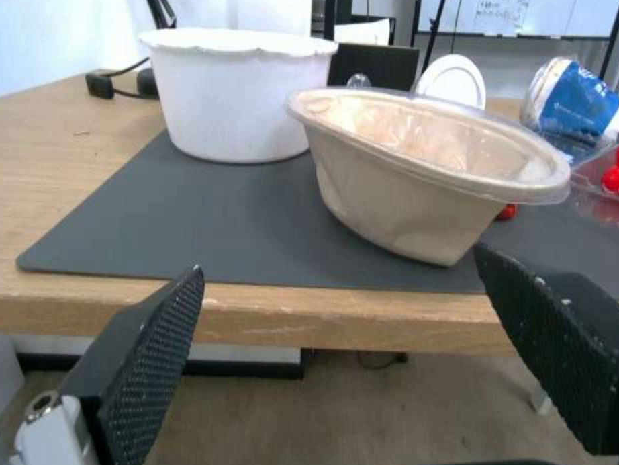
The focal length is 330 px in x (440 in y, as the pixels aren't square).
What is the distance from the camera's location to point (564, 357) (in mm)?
78

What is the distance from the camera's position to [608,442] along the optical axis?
6.9 centimetres

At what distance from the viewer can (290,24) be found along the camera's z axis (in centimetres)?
69.2

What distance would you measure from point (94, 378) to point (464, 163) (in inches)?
10.51

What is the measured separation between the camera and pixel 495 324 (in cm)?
19.5

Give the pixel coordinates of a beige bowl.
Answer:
(417, 166)

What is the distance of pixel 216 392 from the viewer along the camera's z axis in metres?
1.043

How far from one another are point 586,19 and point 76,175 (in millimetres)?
3121

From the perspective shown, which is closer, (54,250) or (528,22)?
(54,250)

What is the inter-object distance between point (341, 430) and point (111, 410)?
101.5 centimetres

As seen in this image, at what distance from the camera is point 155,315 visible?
3.41 inches

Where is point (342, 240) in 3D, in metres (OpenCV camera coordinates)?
(0.025, 0.005, 0.254)

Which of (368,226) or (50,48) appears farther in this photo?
(50,48)

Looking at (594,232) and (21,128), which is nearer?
(594,232)

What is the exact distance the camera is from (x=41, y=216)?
0.265 m

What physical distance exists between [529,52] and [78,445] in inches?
125.36

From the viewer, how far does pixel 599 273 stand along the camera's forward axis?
0.237 meters

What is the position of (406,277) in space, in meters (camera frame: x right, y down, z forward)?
(0.066, 0.023, 0.222)
